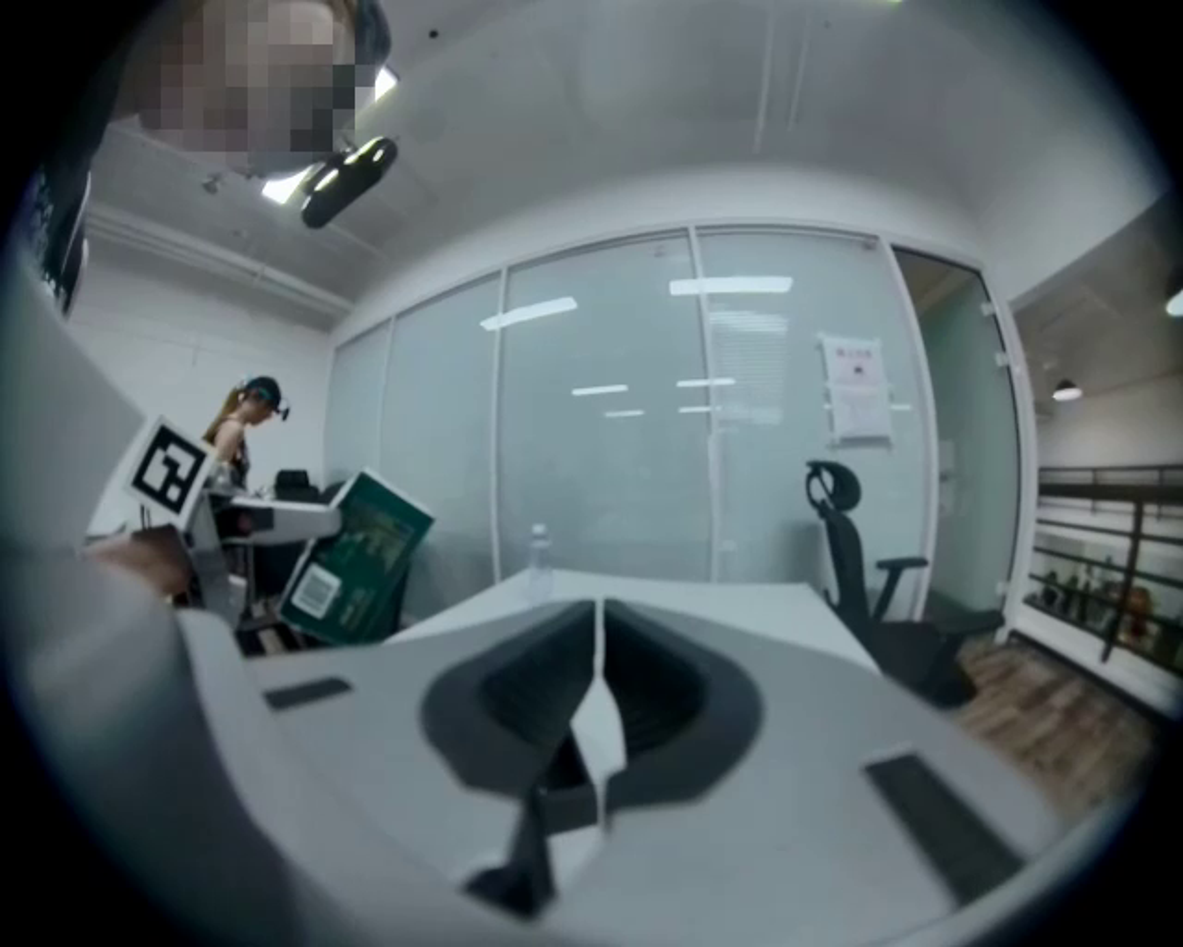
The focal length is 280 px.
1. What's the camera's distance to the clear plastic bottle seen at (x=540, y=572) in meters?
Around 0.716 m.
